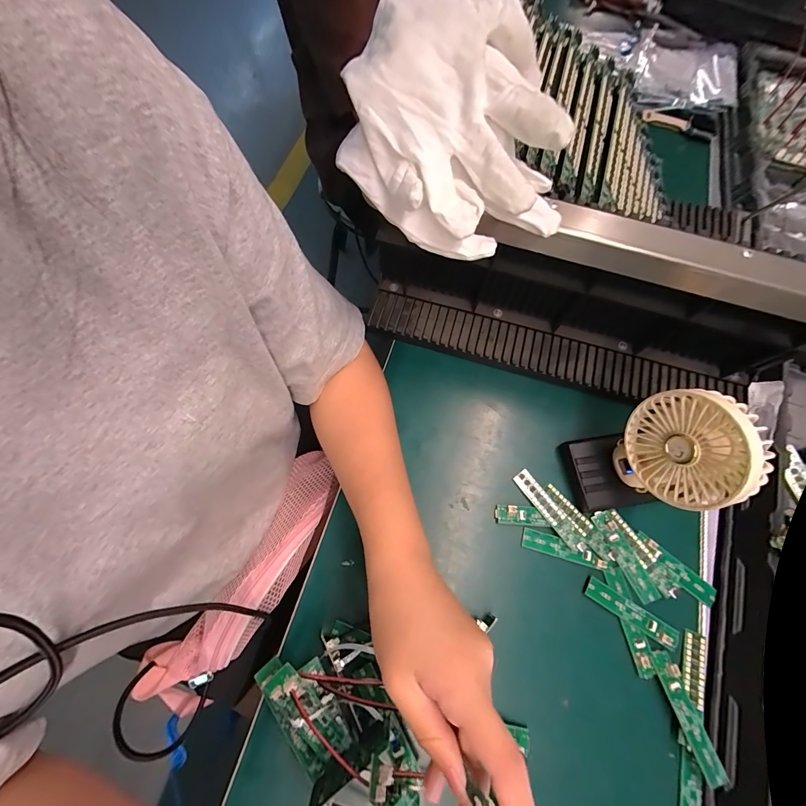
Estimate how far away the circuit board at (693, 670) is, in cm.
29.7
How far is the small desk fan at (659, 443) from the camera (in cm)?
28.8
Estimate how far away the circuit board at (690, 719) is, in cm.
28.0
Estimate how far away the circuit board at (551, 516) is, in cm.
33.4
